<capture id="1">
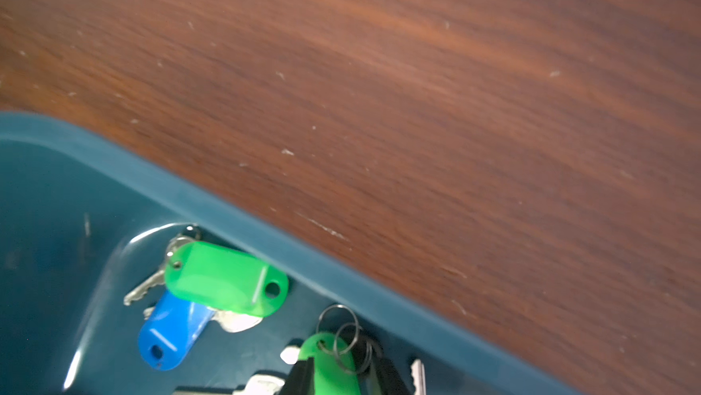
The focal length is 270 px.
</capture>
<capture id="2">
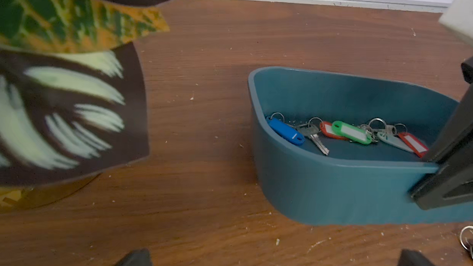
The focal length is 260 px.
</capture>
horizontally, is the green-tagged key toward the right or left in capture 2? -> Right.
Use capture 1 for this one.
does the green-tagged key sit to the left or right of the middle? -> Left.
